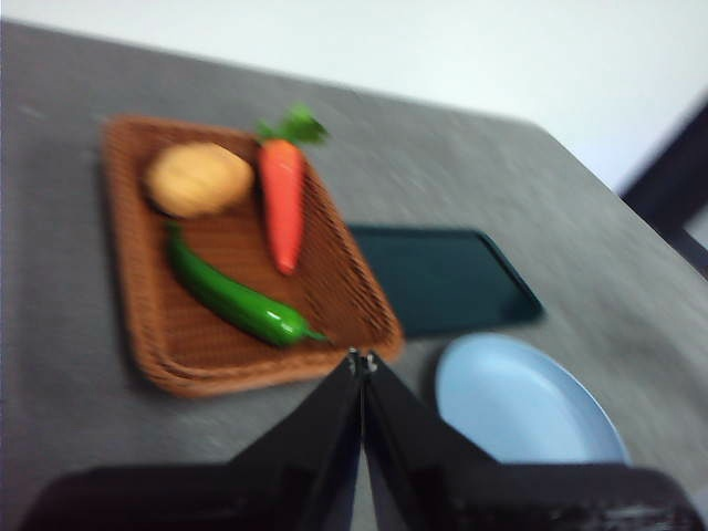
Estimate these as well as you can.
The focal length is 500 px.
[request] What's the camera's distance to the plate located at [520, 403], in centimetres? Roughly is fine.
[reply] 49 cm from the camera.
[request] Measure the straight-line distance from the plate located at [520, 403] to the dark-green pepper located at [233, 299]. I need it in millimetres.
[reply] They're about 297 mm apart.
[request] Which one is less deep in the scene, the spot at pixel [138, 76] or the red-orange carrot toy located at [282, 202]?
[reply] The red-orange carrot toy located at [282, 202] is the nearer one.
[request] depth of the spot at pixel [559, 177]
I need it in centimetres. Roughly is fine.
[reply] It's roughly 100 cm from the lens.
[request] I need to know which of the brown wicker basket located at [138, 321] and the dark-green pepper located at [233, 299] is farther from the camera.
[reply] It's the dark-green pepper.
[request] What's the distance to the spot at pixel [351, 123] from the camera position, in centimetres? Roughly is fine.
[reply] Its depth is about 78 cm.
